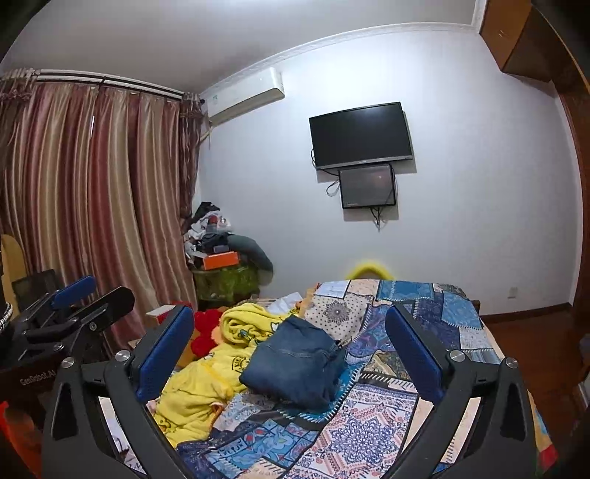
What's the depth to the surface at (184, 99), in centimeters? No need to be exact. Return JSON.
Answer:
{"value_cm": 192}
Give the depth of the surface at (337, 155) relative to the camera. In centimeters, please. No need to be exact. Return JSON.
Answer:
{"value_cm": 154}
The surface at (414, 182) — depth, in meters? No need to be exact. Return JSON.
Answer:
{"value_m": 1.38}
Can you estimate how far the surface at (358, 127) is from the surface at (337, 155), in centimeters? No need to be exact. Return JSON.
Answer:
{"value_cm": 27}
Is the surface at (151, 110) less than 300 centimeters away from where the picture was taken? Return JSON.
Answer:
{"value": true}
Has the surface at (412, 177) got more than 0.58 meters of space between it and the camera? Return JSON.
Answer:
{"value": true}
